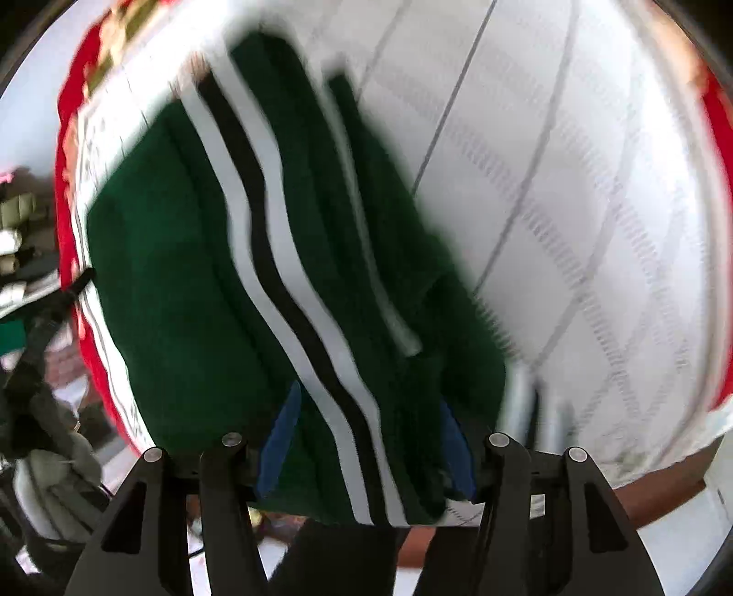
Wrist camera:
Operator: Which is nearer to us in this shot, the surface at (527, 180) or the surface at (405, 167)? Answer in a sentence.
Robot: Between the surface at (527, 180) and the surface at (405, 167), the one that comes first in depth is the surface at (527, 180).
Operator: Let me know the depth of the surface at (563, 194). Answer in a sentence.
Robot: The range from the camera to the surface at (563, 194) is 10.7 centimeters.
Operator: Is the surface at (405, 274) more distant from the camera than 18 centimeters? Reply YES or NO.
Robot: NO
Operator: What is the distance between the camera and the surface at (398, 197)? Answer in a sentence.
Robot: The distance from the camera to the surface at (398, 197) is 13.3 centimeters.
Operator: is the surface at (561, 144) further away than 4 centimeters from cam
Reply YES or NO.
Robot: YES
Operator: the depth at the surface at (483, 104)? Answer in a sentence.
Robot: From where the picture was taken, the surface at (483, 104) is about 10.6 centimeters away.
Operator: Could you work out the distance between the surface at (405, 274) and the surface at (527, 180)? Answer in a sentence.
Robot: The real-world distance between the surface at (405, 274) and the surface at (527, 180) is approximately 8.1 centimeters.
